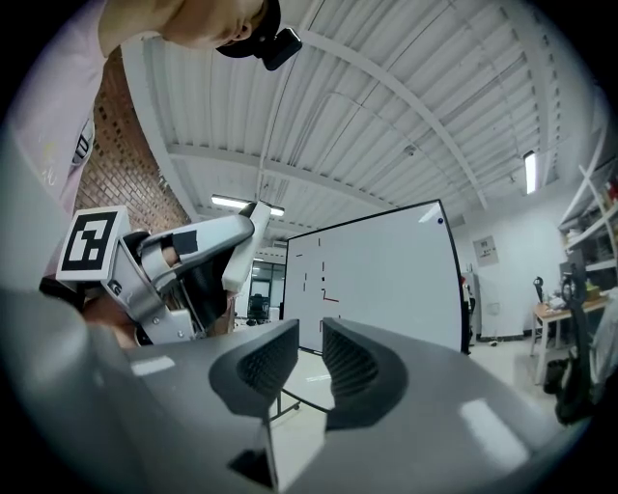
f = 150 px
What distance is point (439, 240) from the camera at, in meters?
Roughly 0.622 m from the viewpoint.
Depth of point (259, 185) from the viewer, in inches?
About 79.2 in.
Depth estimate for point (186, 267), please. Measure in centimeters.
Its depth is about 9.9 cm.
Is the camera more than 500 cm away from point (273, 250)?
no
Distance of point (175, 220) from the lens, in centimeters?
213.5 cm, roughly.
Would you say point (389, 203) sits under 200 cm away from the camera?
no
